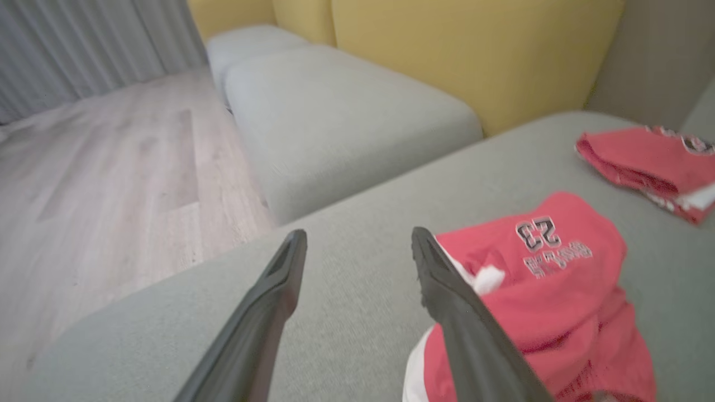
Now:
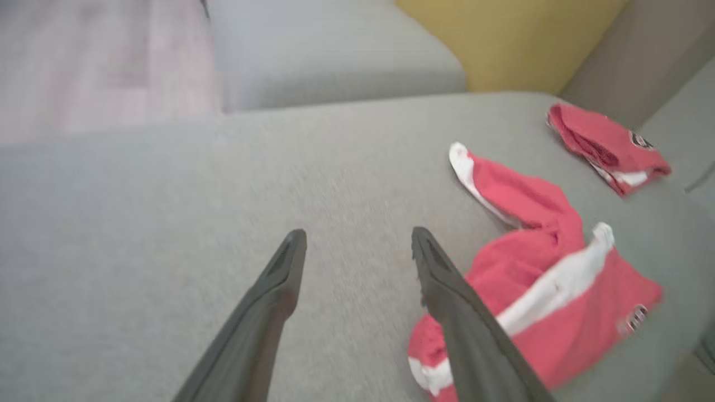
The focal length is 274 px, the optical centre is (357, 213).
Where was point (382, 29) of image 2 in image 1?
[384, 103]
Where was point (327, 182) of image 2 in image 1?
[354, 302]
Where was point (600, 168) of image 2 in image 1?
[657, 198]
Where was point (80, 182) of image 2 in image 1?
[141, 349]
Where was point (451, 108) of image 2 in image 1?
[467, 171]
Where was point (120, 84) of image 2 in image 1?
[177, 203]
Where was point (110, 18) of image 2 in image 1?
[162, 146]
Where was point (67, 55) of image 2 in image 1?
[133, 188]
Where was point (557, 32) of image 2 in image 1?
[560, 52]
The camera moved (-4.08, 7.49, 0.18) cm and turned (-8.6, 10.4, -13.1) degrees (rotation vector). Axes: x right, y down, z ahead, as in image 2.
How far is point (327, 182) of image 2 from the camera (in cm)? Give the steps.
Same point in image 1: (354, 302)
Lens distortion: small
Without the rotation = (354, 302) rotated by (8.6, -10.4, 13.1) degrees = (290, 252)
Shift in y = 252 - 182 = 70 px
Pixels from centre = 252 - 213 = 39 px
Depth = (focal length * move down - pixels from centre * move ahead) / shift = (274 * 7.49 - 39 * 0.18) / 70 = (2052.26 - 7.02) / 70 = 2045.24 / 70 = 29.2 cm
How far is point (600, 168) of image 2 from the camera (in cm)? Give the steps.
Same point in image 1: (657, 198)
Lens distortion: too large to triangulate
Estimated depth ≈ 40.1 cm
